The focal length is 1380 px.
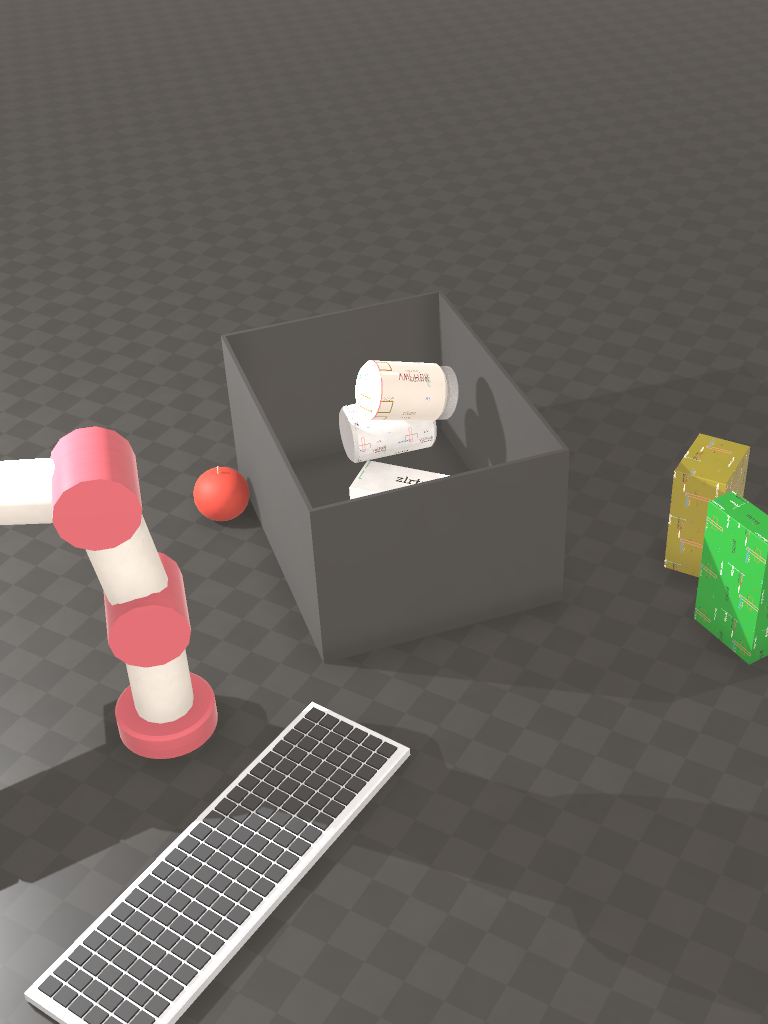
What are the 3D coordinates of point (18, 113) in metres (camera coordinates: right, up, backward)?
(-0.795, 0.867, -2.998)

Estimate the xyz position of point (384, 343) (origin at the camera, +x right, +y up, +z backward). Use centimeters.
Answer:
(0.1, 22.5, -183.9)

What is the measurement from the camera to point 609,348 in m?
2.113

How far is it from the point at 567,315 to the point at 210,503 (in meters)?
0.737

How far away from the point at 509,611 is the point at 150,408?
2.258 feet

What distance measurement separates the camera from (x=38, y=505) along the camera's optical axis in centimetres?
131.1

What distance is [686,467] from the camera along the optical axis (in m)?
1.611

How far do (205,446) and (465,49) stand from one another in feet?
5.418

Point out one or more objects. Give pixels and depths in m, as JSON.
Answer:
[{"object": "jar", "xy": [406, 391], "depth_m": 1.663}, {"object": "can", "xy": [381, 435], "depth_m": 1.731}]

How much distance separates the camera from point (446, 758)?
1.463m

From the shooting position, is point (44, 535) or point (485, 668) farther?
point (44, 535)

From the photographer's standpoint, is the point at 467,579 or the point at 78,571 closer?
the point at 467,579

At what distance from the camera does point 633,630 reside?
5.278ft

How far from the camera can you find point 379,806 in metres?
1.415

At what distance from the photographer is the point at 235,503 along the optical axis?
1.773 m

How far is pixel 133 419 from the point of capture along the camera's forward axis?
6.599ft

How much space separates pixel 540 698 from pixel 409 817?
0.722 ft

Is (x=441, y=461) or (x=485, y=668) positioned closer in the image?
(x=485, y=668)
